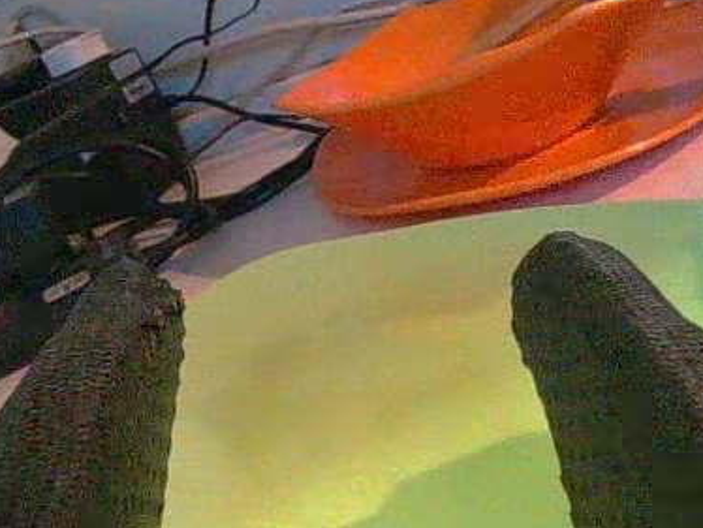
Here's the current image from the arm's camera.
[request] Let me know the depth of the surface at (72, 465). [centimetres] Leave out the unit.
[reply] 6.3
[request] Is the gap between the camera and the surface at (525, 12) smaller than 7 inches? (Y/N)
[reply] N
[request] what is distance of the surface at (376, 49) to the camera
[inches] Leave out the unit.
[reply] 16.3
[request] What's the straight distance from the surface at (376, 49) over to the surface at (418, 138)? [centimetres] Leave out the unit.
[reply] 12.3
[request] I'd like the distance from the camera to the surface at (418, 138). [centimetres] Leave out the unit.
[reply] 31.2
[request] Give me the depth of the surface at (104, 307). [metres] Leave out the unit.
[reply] 0.085
